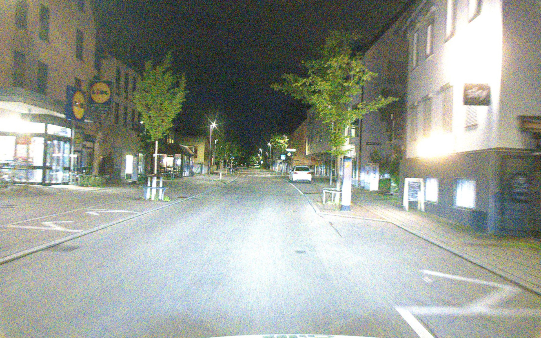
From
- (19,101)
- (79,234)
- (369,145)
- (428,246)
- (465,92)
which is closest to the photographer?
(428,246)

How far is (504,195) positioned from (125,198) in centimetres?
1427

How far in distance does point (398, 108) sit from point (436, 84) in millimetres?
12089

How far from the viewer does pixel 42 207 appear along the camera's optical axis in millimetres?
14056

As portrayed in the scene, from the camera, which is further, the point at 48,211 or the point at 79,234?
the point at 48,211

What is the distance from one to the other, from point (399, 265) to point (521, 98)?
20.9 feet

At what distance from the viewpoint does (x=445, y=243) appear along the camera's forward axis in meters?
9.33

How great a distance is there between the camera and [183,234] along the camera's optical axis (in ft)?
34.2

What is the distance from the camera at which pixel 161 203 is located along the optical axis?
17914 millimetres

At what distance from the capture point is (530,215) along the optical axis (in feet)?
36.0

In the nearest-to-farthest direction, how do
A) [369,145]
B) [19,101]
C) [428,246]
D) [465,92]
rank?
[428,246] → [465,92] → [19,101] → [369,145]

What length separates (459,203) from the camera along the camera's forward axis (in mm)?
13407

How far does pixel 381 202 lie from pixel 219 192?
399 inches

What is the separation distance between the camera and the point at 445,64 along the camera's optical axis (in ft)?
49.7

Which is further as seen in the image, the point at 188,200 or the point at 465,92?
the point at 188,200

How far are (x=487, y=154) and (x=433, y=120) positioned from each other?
16.3ft

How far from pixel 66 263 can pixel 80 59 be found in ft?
75.6

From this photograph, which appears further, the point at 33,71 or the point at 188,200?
the point at 33,71

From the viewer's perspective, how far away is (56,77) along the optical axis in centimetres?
2436

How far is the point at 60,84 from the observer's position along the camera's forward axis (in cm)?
2473

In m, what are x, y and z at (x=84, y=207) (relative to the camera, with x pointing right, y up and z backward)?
(-6.22, -1.29, -14.82)

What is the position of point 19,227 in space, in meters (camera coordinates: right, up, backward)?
(-5.79, -1.33, -10.30)

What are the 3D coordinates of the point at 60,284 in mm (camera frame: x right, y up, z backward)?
(-2803, -1470, -5950)
